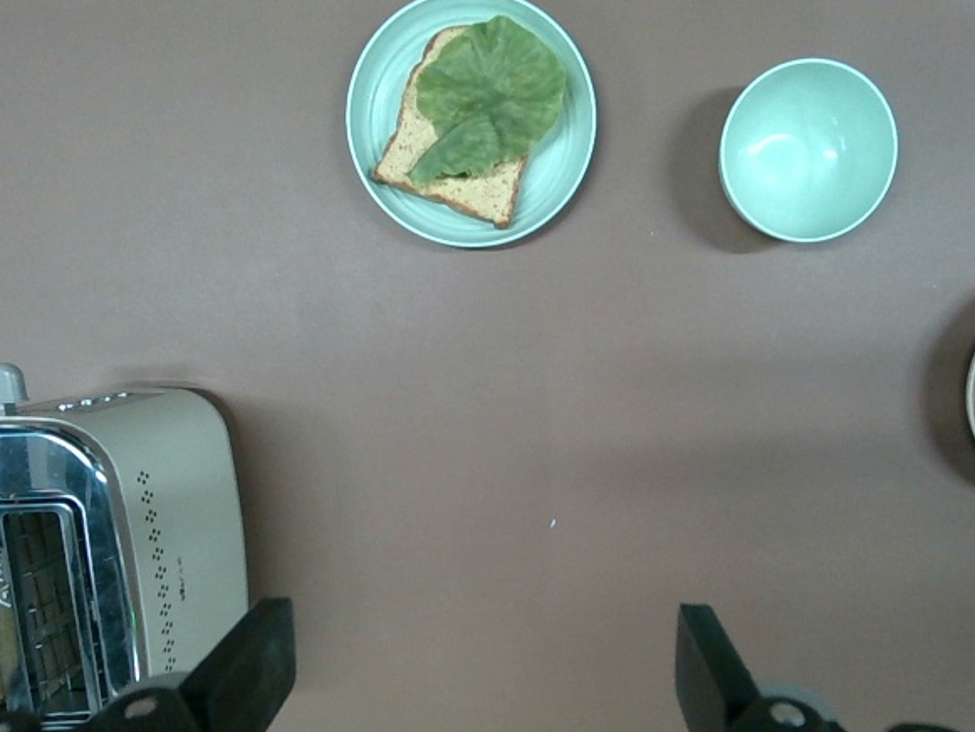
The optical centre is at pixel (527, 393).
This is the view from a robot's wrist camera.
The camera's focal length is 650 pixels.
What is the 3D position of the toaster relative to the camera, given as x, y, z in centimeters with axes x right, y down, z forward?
-25.4, 9.7, 39.9
